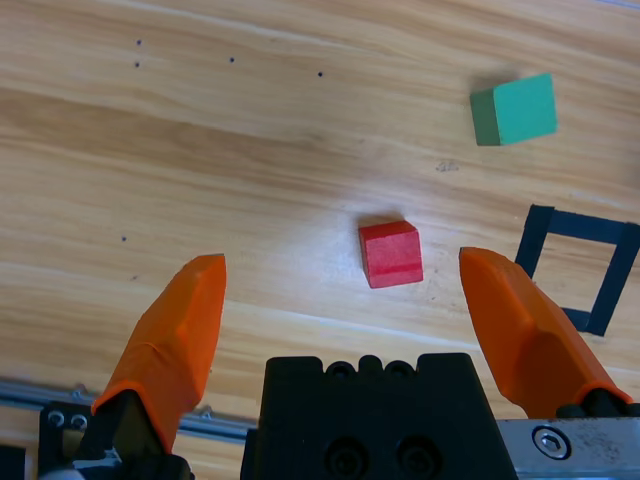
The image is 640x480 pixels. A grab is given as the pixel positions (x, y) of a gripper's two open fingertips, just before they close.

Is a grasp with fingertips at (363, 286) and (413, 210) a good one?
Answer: Yes

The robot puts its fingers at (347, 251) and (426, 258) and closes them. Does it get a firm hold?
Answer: Yes

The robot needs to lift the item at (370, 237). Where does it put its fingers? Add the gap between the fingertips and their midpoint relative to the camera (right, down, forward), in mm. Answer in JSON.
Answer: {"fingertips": [[349, 256], [425, 244]], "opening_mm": 62, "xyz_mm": [55, 6, 317]}

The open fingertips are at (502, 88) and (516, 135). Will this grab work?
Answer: No

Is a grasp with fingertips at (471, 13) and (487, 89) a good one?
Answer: No

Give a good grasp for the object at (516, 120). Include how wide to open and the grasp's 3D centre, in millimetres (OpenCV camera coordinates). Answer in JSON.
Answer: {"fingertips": [[503, 70], [508, 155]], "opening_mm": 62, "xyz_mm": [141, -97, 294]}

